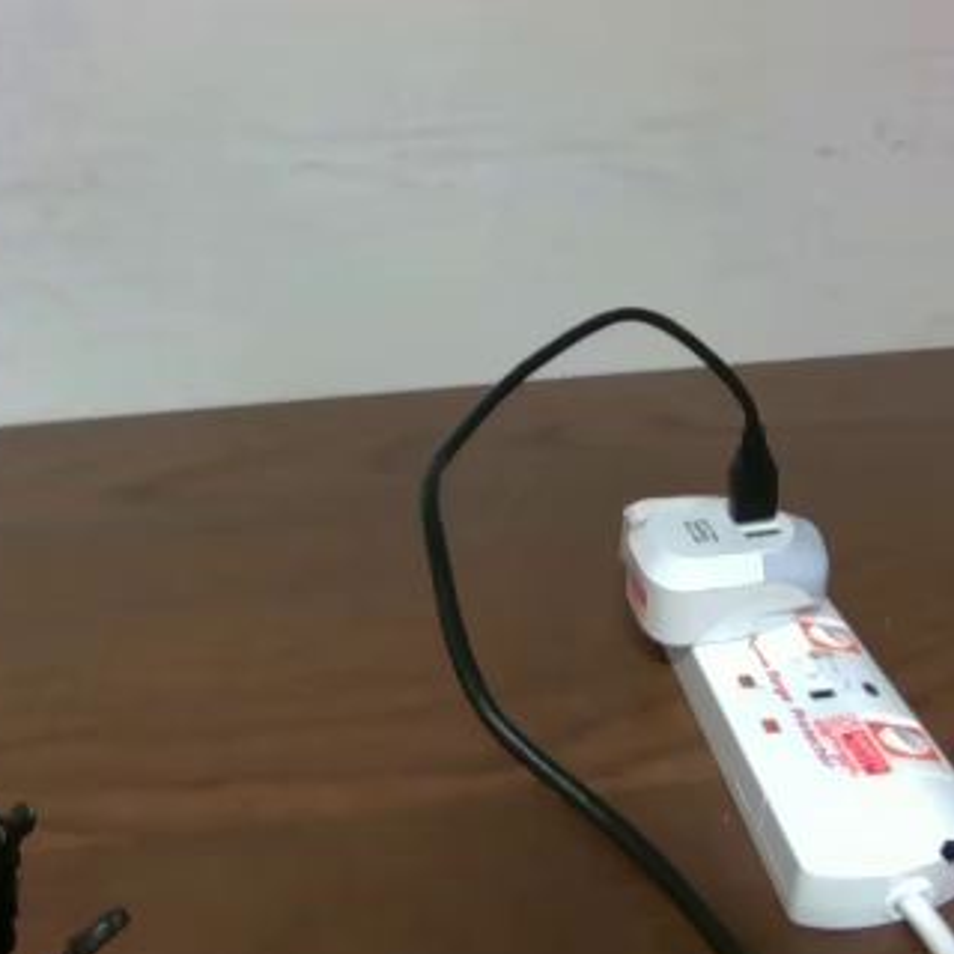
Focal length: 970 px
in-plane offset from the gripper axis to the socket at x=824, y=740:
Right by 0.111 meters, down by 0.117 meters.
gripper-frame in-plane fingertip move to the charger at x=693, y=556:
Right by 0.077 meters, down by 0.080 meters.
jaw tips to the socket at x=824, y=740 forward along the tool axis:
0.180 meters.
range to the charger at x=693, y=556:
0.344 meters.
